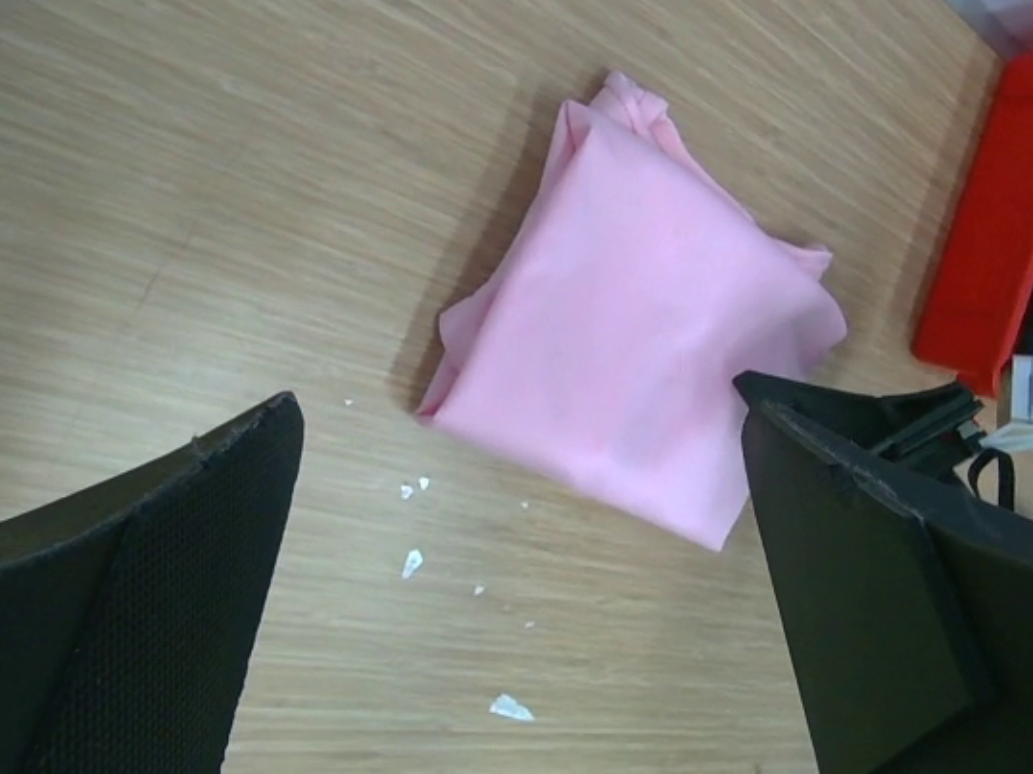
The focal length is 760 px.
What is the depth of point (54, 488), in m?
0.31
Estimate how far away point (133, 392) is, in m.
0.32
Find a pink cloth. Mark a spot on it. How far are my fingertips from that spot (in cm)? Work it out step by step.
Where the fingertips would meet: at (528, 409), depth ≈ 14.9 cm
Pink cloth: at (640, 289), depth ≈ 41.4 cm
Ahead = object depth − fingertip depth = 41.4 − 14.9 = 26.5 cm
Right of the fingertips ≈ 5.5 cm
Down from the fingertips ≈ -3.4 cm
Total distance = √(ahead² + right² + down²) = √(26.5² + 5.5² + (-3.4)²) = 27.3 cm
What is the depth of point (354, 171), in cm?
35.7
